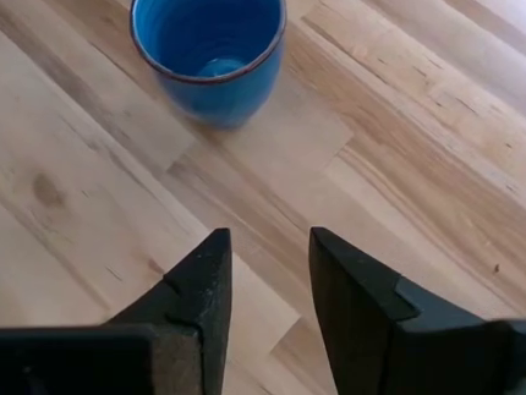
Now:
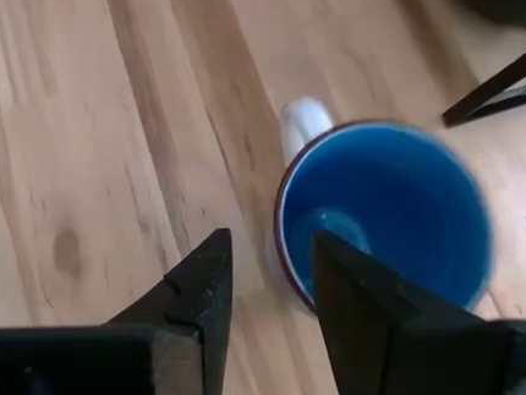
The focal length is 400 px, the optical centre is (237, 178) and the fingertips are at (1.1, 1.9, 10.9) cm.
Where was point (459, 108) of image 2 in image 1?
out of view
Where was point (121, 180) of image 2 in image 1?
[58, 123]
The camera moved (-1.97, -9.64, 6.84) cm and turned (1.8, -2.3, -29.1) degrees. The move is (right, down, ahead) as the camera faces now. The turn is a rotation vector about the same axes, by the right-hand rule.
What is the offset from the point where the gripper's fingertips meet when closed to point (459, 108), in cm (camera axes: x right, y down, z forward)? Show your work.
Same point in image 1: out of view, so can't triangulate
Depth ≈ 25.8 cm
Right of the camera = (x - centre x) × depth / focal length = (459 - 237) × 25.8 / 400 = 14.3 cm
Down from the camera = (y - centre y) × depth / focal length = (108 - 178) × 25.8 / 400 = -4.5 cm
From the fingertips = (right, down, depth) - fingertips = (14.3, -4.5, 25.8) - (1.1, 1.9, 10.9) = (13.2, -6.4, 14.9) cm
If I closed now, would that point be between the fingertips? no
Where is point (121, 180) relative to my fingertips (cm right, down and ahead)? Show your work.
Same point in image 1: (58, 123)
Lens distortion: small
Without the rotation = (58, 123) rotated by (-1.8, 2.3, 29.1) degrees = (122, 62)
Shift in y = 62 - 180 = -118 px
Pixels from centre = 62 - 178 = -116 px
Depth = (focal length × move down - pixels from centre × move ahead) / shift = (400 × (-9.64) - (-116) × 6.84) / (-118) = (-3856 - (-793.44)) / (-118) = -3062.56 / (-118) = 26.0 cm
Right of the camera = (x - centre x) × depth / focal length = (121 - 237) × 26.0 / 400 = -7.5 cm
Down from the camera = (y - centre y) × depth / focal length = (180 - 178) × 26.0 / 400 = 0.1 cm
From the fingertips = (right, down, depth) - fingertips = (-7.5, 0.1, 26.0) - (1.1, 1.9, 10.9) = (-8.6, -1.8, 15.1) cm
If I closed now, would that point be between the fingertips? no
